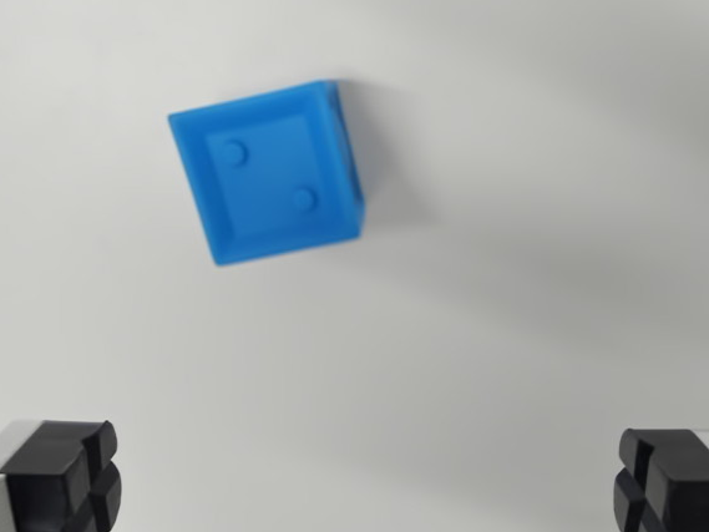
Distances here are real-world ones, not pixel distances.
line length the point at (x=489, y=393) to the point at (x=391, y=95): 14.1 cm
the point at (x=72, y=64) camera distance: 26.3 cm
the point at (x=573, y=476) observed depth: 29.9 cm
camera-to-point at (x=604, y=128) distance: 25.7 cm
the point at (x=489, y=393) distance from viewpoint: 29.0 cm
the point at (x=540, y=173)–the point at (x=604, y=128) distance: 3.1 cm
